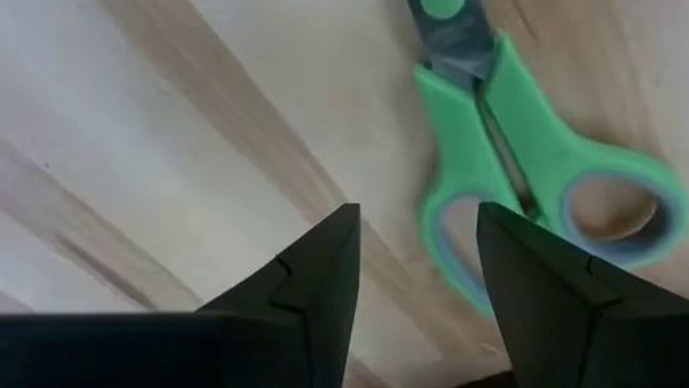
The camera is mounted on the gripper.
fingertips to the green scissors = 1.6 inches
